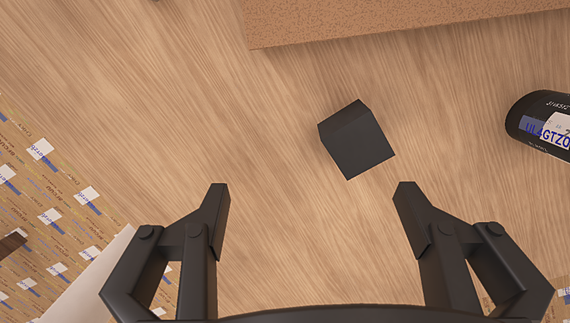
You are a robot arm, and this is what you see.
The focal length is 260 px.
* **the point at <495, 22> distance from viewpoint:** 187 mm
* **the point at <566, 192> z distance from camera:** 242 mm
* **camera range to the block at <354, 139>:** 187 mm
* **depth difference (the point at <363, 263> farther than the point at <451, 13>):** 142 mm
* **shallower of the point at <461, 38> and the point at <345, 218>:** the point at <461, 38>
* **depth reading for the point at <279, 195>:** 258 mm
